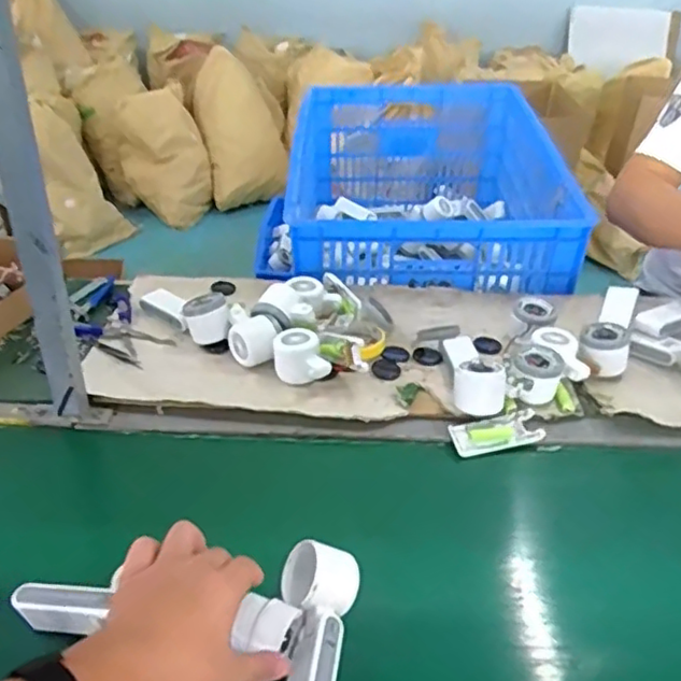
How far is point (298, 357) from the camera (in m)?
0.825
